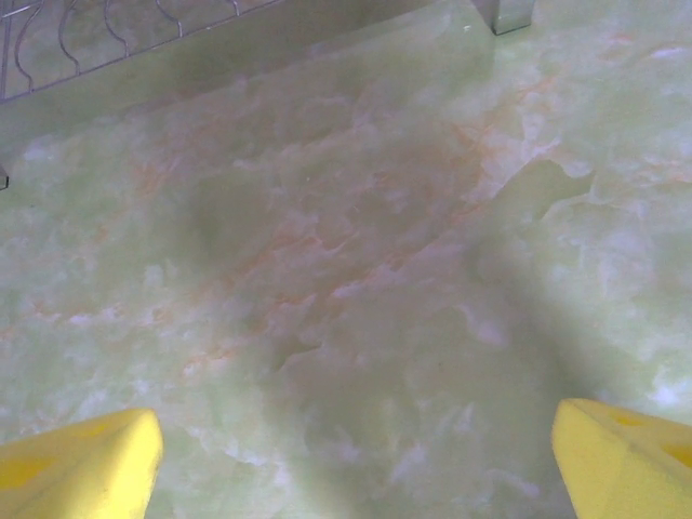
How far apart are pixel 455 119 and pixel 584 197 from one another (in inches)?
3.11

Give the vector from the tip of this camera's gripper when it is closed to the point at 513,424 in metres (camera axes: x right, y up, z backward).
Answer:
(0.072, -0.037, -0.095)

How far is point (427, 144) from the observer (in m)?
0.235

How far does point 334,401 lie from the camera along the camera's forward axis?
0.211 metres

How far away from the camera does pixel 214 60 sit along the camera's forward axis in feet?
0.731

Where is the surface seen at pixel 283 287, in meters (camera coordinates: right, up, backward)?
(-0.036, -0.015, -0.235)

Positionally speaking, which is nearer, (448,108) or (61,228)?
(448,108)

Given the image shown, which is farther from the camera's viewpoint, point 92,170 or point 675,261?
point 92,170

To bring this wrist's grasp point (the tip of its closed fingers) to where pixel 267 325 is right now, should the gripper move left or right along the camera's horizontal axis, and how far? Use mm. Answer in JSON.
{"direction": "left", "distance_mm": 46}

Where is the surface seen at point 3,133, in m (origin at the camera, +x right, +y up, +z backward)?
(-0.209, 0.077, -0.253)

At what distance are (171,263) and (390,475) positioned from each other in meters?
0.175

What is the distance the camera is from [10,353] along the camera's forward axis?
0.903 ft

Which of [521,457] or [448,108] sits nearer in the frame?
[521,457]

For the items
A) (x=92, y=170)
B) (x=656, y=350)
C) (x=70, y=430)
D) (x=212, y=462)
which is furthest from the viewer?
(x=92, y=170)

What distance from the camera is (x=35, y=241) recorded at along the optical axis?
0.970ft

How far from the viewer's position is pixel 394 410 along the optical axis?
0.203m

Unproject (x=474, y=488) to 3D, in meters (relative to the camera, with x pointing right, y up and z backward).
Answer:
(0.056, -0.101, -0.185)

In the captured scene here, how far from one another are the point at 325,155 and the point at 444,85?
79 mm

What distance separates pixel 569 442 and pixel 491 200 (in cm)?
14.9

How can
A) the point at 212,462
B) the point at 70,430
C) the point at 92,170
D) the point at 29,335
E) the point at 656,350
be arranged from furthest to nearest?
the point at 92,170, the point at 29,335, the point at 212,462, the point at 656,350, the point at 70,430

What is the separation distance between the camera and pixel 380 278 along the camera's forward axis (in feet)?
0.728

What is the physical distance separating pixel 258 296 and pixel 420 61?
6.63 inches

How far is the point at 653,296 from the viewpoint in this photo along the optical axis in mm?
186

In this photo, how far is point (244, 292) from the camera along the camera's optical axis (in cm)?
24.1

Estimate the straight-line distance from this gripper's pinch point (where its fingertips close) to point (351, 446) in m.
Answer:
0.123

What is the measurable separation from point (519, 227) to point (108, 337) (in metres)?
0.247

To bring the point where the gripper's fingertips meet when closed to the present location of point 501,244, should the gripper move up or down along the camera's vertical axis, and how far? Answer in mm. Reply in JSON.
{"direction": "up", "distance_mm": 44}
